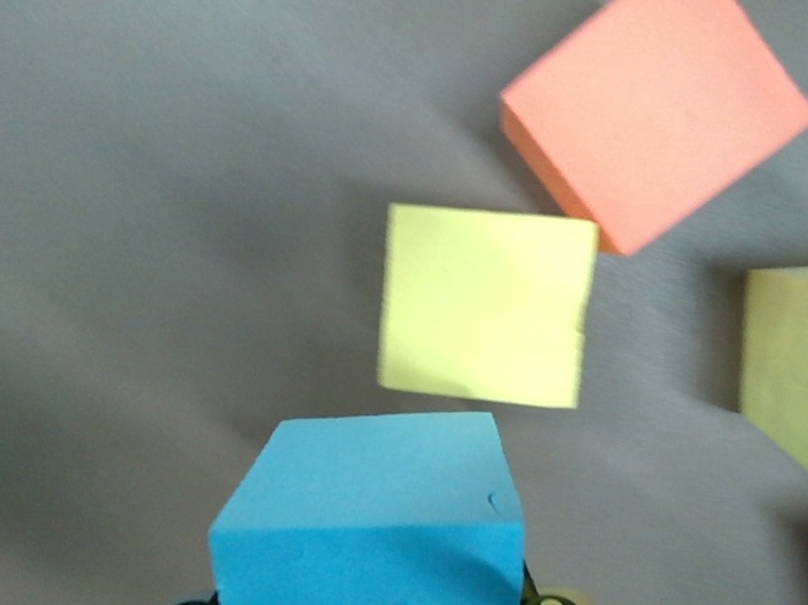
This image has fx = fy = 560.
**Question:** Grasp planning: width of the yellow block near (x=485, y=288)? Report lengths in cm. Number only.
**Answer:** 6.2

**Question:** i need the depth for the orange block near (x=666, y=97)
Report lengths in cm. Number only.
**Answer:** 15.1

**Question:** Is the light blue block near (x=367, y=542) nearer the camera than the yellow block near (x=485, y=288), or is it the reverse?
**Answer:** light blue block

